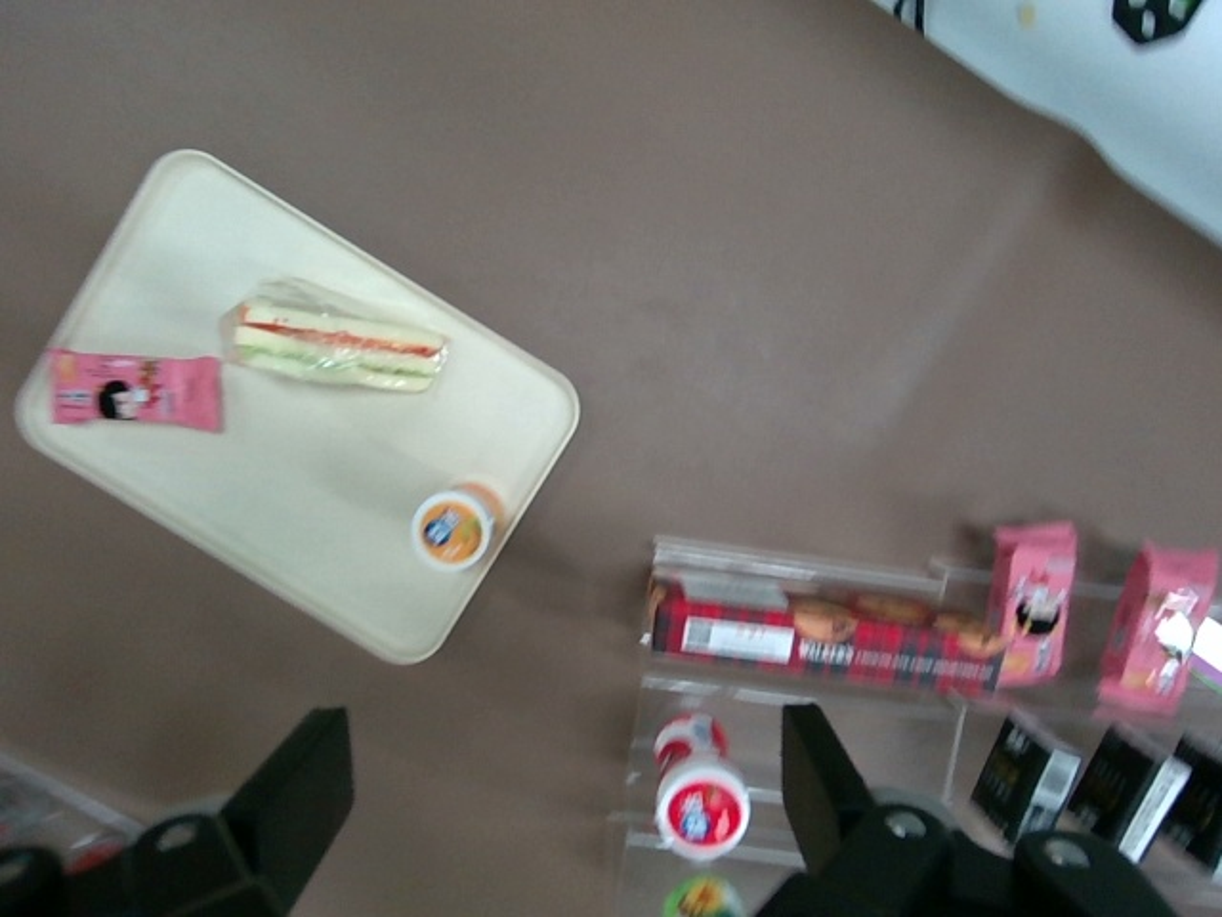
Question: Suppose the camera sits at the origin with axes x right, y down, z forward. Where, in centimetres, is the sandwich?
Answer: (-20.3, -8.5, 54.0)

